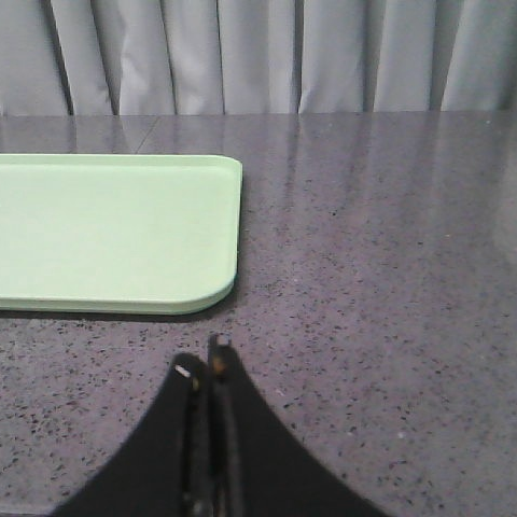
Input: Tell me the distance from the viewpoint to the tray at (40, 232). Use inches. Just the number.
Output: 15.3
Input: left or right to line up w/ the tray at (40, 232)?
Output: left
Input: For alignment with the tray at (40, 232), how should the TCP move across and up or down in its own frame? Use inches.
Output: 4.7 to the left / 2.2 down
